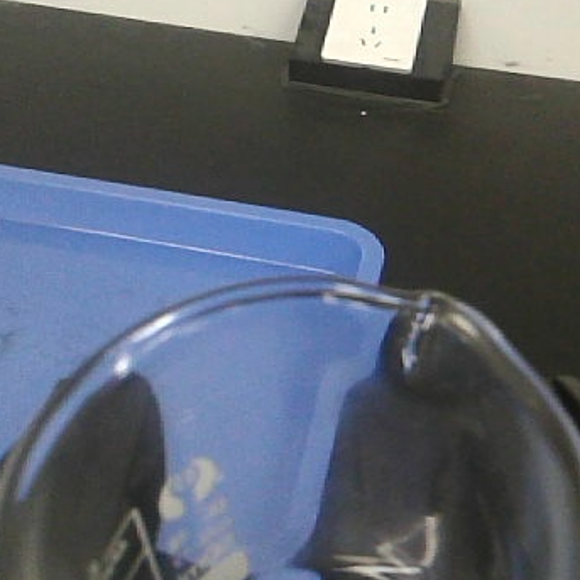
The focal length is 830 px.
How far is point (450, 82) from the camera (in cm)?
79.5
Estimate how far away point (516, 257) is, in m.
0.583
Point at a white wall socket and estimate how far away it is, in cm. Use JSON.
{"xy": [374, 26], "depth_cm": 78.7}
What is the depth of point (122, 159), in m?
0.664
